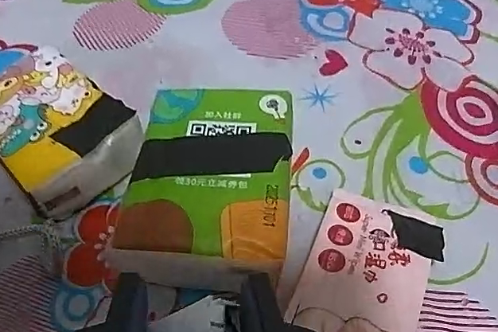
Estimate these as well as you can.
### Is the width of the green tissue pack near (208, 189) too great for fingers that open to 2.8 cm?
yes

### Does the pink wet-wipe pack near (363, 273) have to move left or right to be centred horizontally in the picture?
left

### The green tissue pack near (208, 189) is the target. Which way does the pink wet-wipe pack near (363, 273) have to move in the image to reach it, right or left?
left

